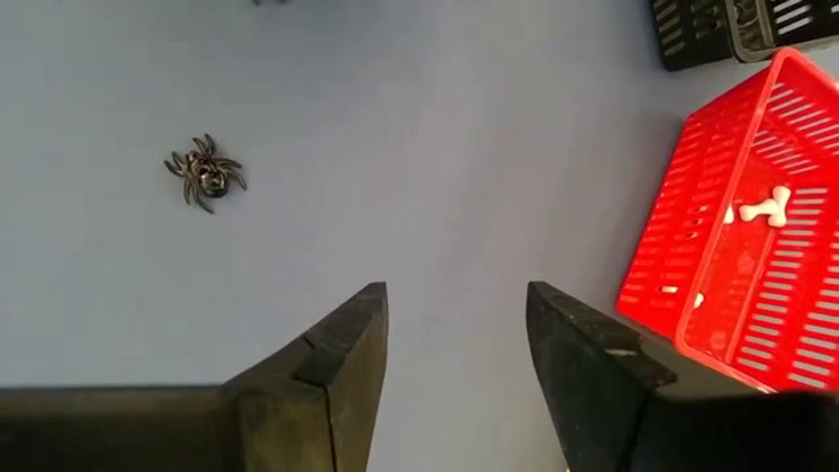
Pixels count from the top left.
**From the point of view of a person staring straight into this camera, is the white bone trinket located at (763, 206) toward their right or left?**
Left

**If the gripper sweeps from the far right of the camera view to the far left, does it pass the white bone trinket located at (763, 206) before or after passing its current position?**
Before

**If this photo were mirrored left to right, would the part of the red basket located at (734, 249) end up on the right half?**
No

